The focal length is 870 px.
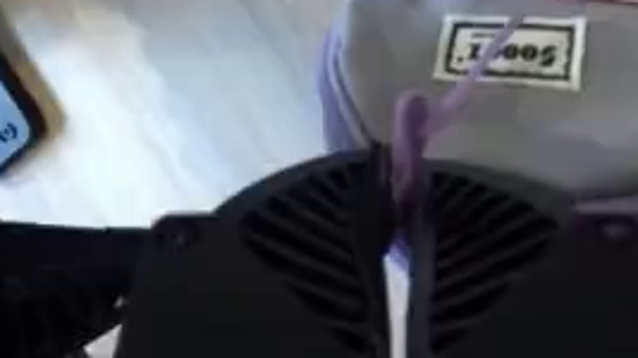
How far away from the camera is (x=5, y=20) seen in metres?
0.416

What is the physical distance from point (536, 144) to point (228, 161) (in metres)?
0.197

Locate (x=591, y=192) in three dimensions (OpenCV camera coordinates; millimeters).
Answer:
(61, 3, 191)

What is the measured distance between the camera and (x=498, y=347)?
0.413 ft

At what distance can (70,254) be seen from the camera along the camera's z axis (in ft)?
0.790

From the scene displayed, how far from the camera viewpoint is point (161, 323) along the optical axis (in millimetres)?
146

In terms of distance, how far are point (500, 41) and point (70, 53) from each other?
242mm

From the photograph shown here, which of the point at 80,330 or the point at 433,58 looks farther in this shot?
the point at 80,330

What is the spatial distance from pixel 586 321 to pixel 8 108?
352mm

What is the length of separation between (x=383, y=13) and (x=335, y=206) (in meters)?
0.080

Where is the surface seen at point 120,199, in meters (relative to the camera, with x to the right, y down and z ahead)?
(-0.092, 0.009, 0.420)

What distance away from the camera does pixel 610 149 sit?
0.196 metres

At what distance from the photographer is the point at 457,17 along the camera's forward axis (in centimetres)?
22.8

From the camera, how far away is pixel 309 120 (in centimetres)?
34.8

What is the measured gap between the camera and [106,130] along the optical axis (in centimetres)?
40.8

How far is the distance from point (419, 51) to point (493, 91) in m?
0.023

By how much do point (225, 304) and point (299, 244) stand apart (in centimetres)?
2.3

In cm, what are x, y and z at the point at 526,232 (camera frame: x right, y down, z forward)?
(3.7, 1.0, 15.4)

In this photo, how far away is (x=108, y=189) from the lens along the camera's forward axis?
1.383 feet
